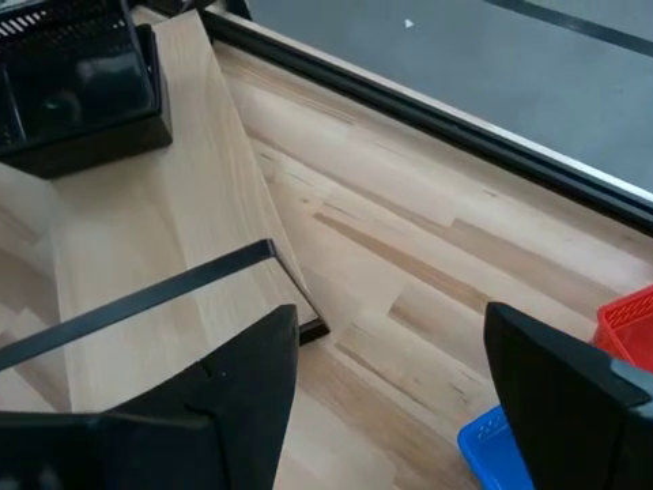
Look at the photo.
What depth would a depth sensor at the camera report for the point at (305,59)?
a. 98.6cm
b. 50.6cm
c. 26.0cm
b. 50.6cm
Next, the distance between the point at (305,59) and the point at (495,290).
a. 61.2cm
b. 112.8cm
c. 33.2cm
c. 33.2cm
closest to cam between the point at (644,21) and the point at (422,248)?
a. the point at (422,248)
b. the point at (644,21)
a. the point at (422,248)
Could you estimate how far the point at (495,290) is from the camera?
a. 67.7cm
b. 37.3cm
b. 37.3cm
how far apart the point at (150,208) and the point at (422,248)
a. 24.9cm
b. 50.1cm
a. 24.9cm
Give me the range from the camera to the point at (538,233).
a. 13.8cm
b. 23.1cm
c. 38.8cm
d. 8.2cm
c. 38.8cm
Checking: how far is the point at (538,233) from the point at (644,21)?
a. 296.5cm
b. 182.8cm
b. 182.8cm
